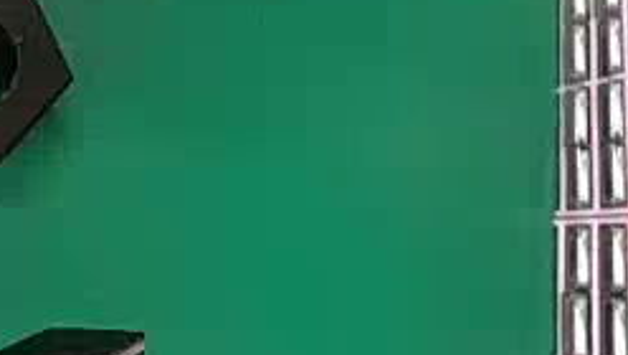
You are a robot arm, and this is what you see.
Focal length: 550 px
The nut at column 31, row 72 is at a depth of 10.8 in.
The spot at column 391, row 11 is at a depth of 19.6 in.
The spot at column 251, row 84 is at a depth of 16.0 in.
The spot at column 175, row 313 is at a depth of 14.3 in.
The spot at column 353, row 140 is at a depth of 18.0 in.
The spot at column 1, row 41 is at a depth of 11.2 in.
